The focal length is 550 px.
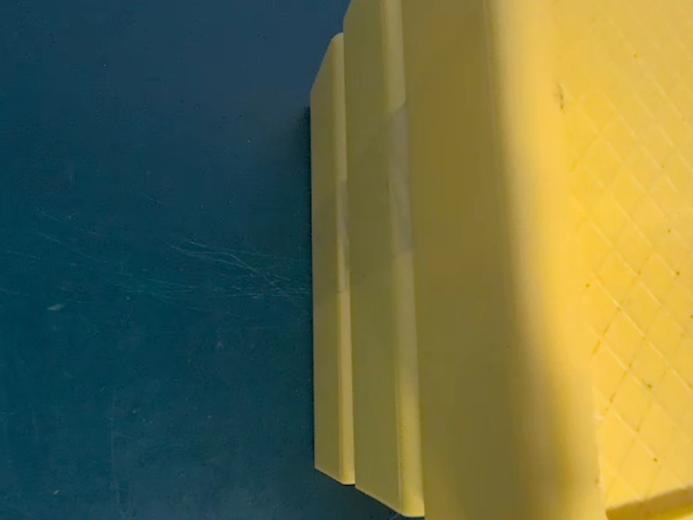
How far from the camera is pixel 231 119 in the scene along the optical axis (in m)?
0.328

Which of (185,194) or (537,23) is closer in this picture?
(537,23)

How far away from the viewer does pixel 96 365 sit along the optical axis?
0.979ft

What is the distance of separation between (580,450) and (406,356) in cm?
8.0

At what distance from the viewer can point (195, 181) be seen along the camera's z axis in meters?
0.319

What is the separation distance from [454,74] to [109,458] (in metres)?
0.236

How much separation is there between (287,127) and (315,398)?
14.2cm

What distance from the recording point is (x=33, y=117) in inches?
12.11

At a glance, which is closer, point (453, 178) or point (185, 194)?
point (453, 178)

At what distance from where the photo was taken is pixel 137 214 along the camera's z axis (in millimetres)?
311

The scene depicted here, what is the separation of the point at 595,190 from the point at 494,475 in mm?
66

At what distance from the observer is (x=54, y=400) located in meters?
0.293

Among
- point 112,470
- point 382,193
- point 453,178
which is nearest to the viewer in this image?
point 453,178

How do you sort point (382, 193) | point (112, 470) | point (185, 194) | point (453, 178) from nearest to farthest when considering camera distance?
point (453, 178) → point (382, 193) → point (112, 470) → point (185, 194)

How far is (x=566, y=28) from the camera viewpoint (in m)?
0.125

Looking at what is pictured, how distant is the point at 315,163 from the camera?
31.1 centimetres

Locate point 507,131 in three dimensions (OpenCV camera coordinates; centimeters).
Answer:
(3.7, -2.7, 11.9)

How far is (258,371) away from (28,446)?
0.093 metres

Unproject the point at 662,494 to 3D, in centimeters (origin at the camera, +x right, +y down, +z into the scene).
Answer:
(7.0, 4.9, 11.1)

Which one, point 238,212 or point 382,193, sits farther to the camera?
point 238,212

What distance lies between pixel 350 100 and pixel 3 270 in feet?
0.556

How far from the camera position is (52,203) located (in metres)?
0.304

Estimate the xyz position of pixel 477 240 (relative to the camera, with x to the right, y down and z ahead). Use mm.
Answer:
(33, -4, 132)
